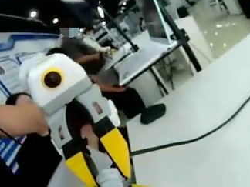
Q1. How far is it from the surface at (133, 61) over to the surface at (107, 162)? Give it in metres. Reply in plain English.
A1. My estimate is 0.518 m.

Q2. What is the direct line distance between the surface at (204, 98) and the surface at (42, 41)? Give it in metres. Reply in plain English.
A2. Around 3.630 m.

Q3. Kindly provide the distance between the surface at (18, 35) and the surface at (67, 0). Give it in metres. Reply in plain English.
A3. They're about 1.991 m apart.

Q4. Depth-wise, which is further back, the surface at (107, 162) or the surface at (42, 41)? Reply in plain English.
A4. The surface at (42, 41), it's more distant.

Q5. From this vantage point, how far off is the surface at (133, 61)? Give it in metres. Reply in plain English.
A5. The depth is 0.775 m.

